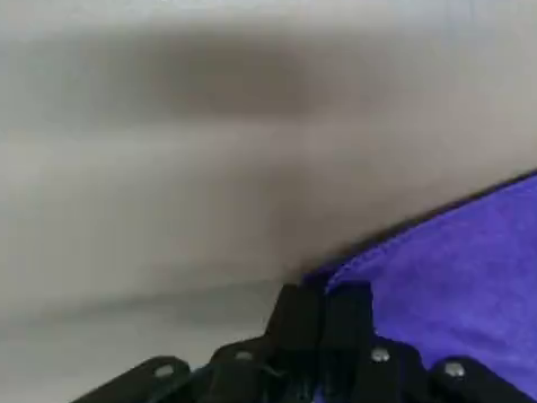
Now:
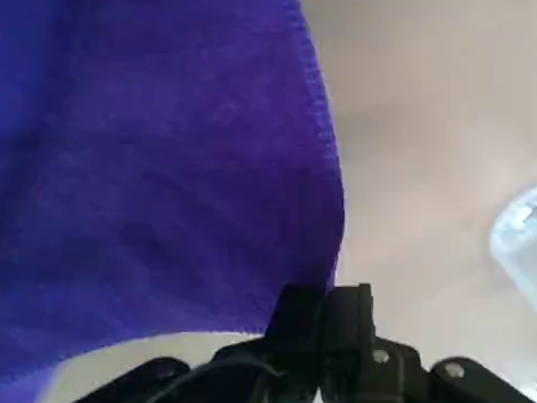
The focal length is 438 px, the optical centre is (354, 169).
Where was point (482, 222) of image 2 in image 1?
out of view
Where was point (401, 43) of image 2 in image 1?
out of view
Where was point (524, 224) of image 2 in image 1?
out of view
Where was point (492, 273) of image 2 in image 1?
out of view
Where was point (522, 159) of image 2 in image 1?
out of view
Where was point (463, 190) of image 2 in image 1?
out of view
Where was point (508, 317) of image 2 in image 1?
out of view
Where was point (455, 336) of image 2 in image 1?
out of view
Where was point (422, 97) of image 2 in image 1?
out of view
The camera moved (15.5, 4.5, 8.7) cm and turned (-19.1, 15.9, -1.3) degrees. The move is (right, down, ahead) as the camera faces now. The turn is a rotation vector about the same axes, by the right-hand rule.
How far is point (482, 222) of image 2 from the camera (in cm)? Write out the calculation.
Same point in image 1: out of view, so can't triangulate
Depth ≈ 35.1 cm
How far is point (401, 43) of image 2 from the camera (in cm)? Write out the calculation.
Same point in image 1: out of view, so can't triangulate
Depth ≈ 21.7 cm
